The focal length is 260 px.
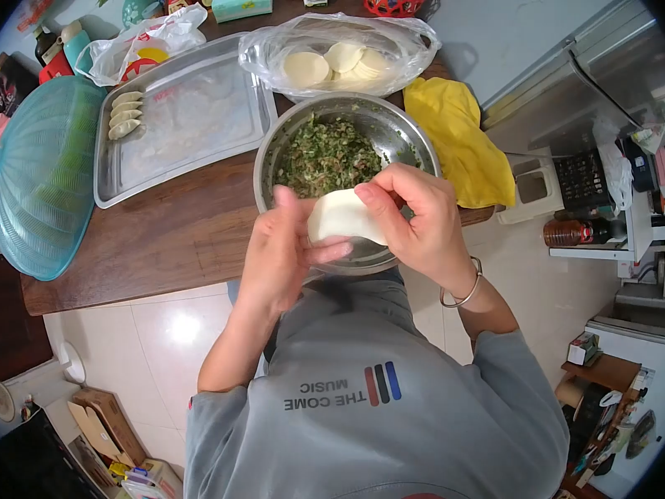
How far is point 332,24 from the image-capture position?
0.875 ft

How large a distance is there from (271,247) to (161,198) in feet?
0.889

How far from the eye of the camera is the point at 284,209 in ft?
0.644

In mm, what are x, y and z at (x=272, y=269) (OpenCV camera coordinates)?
(-51, 17, 213)

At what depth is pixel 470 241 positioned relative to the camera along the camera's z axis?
3.952ft

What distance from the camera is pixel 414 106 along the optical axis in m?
0.351

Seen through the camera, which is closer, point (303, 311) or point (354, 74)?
point (354, 74)

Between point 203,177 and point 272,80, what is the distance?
177 mm

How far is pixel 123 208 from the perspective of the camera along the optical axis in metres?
0.327

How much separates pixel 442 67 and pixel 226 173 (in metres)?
0.460

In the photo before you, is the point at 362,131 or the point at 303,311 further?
the point at 303,311

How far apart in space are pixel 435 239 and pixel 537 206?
114.4 centimetres

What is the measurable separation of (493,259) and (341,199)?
1.334m

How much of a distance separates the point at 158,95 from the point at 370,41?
46.1 centimetres

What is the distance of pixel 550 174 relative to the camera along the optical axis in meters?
0.763

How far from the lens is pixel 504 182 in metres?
0.350

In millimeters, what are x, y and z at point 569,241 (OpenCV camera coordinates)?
(1447, -28, 1047)

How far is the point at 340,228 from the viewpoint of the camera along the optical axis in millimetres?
215

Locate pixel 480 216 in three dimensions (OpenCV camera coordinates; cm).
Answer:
(25.5, -5.4, 38.7)

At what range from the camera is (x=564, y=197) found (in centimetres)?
69.9
